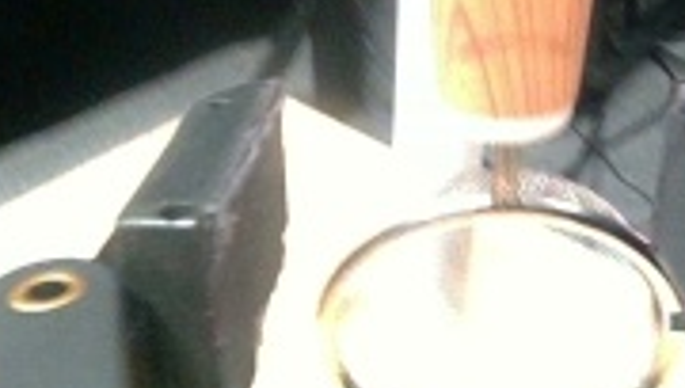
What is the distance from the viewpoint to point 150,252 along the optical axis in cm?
7.2

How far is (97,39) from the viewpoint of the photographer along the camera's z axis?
1397 millimetres

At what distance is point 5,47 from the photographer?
1.302 m

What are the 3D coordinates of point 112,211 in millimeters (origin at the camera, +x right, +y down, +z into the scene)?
(-158, 10, 588)

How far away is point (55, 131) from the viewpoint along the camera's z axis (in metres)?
1.431

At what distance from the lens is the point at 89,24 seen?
4.500 ft

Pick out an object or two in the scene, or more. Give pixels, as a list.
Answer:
- ring (496, 329)

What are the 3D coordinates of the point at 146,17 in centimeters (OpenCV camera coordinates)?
(-33.8, -30.9, 143.5)

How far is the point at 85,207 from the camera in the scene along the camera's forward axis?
0.595 meters

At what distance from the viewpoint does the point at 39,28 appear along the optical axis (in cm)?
132.3

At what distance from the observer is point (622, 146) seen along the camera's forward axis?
61.57 inches
